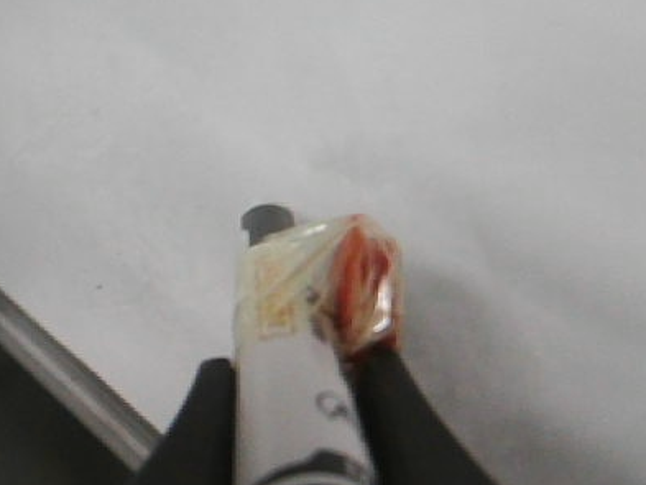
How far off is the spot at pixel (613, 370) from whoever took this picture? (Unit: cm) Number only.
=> 19.8
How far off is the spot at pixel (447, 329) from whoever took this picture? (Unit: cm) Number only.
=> 22.0
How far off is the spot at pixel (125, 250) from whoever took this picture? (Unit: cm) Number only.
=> 28.2
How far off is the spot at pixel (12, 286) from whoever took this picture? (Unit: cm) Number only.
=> 32.7
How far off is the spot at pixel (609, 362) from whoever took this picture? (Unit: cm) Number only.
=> 19.8
